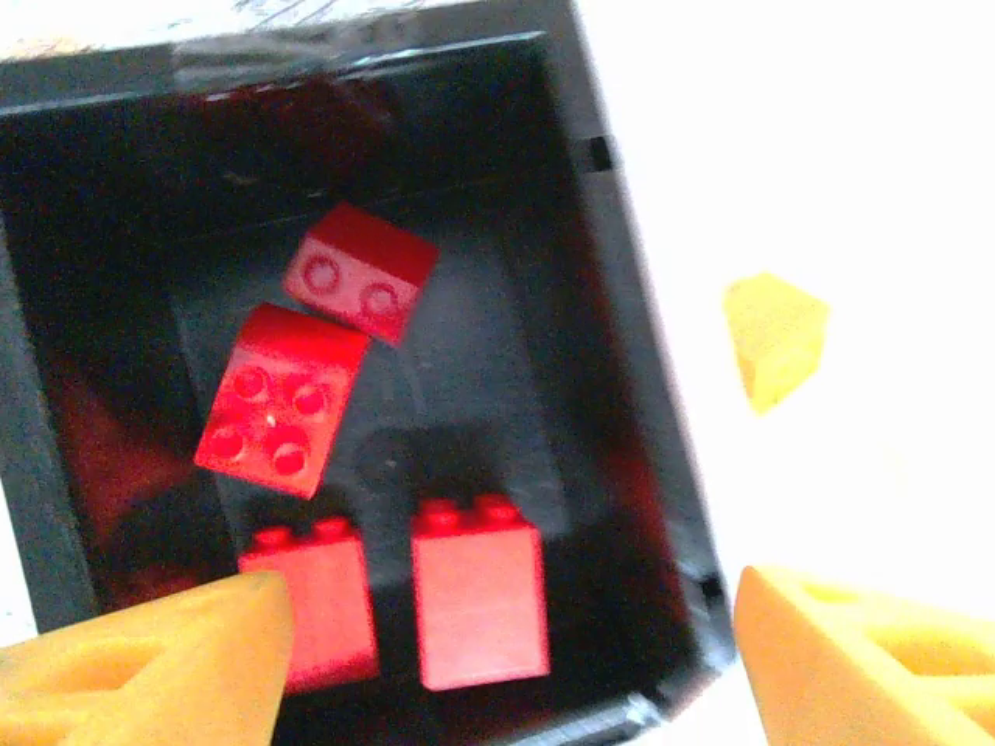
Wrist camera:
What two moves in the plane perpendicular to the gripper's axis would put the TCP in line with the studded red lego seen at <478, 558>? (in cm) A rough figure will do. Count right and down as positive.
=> -1, 4
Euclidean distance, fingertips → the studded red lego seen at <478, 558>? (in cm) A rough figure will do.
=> 6
